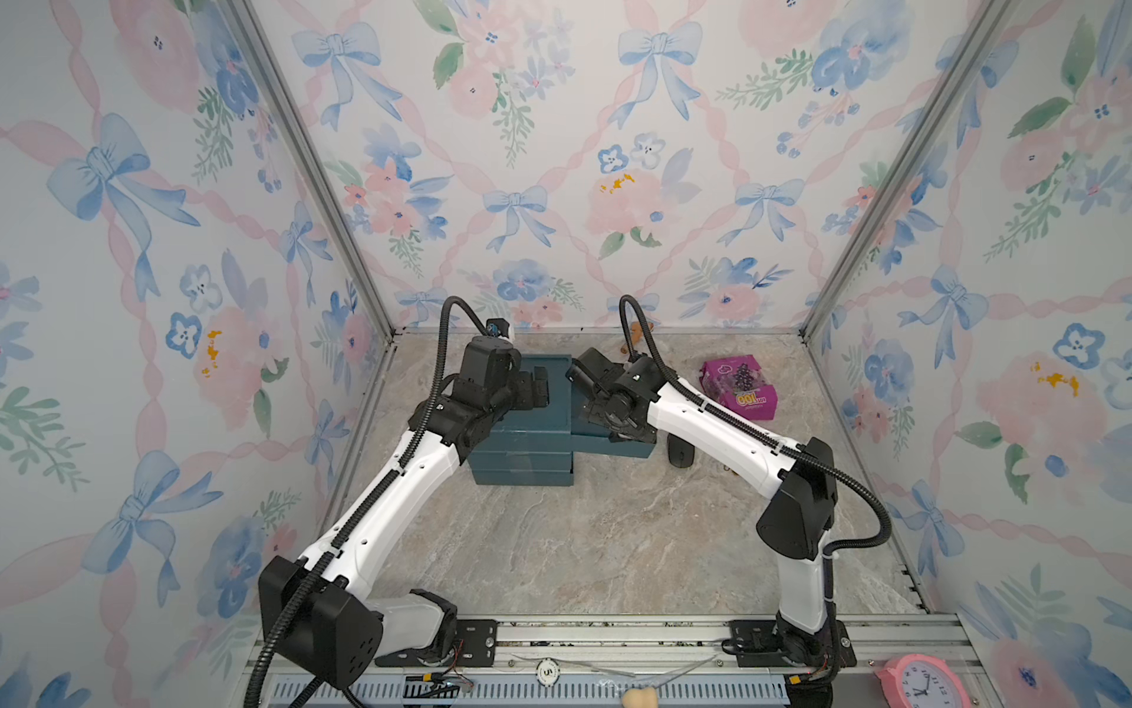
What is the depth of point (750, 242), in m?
1.066
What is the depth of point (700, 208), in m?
0.994
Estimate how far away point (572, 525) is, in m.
0.892
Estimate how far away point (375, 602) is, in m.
0.534
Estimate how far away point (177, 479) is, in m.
0.593
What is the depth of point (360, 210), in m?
0.994
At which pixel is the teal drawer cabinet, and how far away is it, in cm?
(528, 448), 81.9 cm
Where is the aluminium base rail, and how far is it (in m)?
(692, 649), 0.765 m
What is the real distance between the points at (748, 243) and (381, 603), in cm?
103.6
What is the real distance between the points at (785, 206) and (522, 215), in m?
0.595
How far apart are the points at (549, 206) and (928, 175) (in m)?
0.759
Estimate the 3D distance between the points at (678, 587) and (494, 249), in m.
0.844
